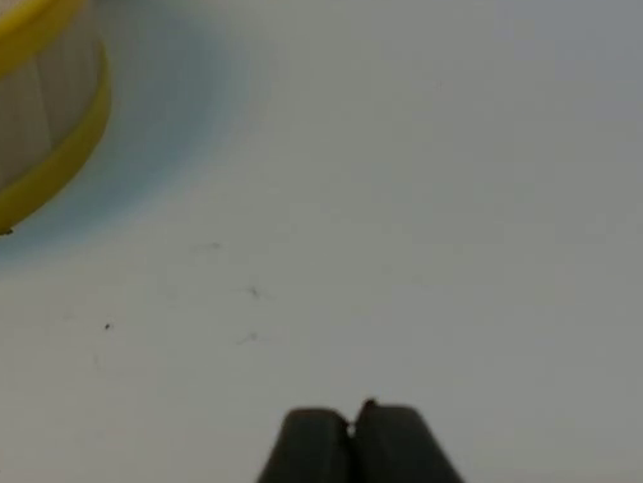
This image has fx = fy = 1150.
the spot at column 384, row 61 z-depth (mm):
511
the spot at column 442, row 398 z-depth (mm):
343
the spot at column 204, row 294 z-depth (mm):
385
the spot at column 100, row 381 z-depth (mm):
353
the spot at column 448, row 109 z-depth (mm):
478
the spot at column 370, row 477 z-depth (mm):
99
